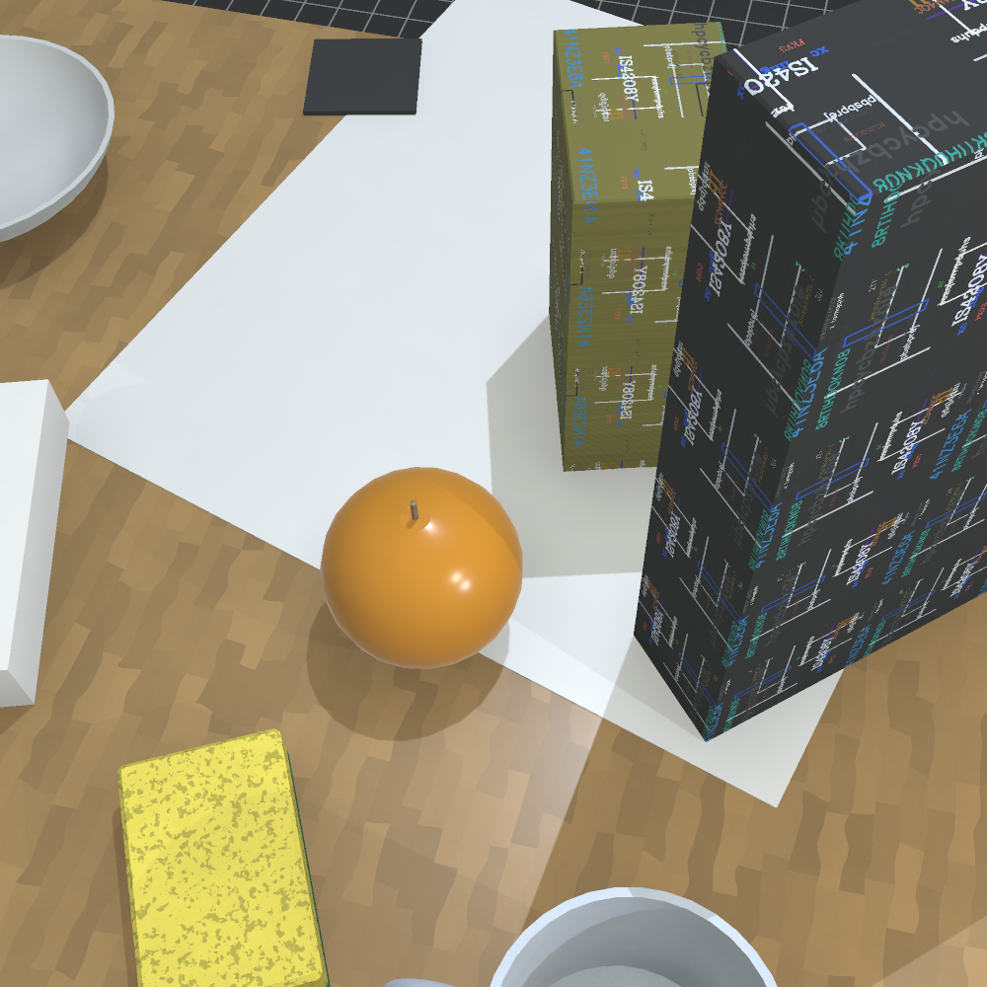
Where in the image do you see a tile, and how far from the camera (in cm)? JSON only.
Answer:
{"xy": [363, 77], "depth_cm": 73.8}

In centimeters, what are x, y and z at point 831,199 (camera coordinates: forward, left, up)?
(28.2, -7.3, 6.4)

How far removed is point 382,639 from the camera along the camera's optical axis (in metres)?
0.492

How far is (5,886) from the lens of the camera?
1.609ft

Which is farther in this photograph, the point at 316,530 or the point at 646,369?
the point at 316,530

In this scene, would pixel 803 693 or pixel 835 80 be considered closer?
pixel 835 80

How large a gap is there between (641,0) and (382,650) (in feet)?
6.124

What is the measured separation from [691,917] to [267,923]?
0.153m

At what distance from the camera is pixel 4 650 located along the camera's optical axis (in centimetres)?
50.9

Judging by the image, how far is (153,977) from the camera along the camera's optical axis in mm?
447

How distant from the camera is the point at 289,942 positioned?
17.82 inches

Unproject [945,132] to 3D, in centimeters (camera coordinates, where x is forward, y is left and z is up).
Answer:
(28.3, -9.8, 7.9)

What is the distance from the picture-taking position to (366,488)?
0.509 meters

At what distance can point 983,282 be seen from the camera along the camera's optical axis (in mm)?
330

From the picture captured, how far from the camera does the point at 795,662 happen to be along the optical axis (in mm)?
492

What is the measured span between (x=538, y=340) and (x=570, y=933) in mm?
304

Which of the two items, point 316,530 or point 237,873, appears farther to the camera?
point 316,530

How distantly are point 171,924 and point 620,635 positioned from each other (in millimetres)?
208
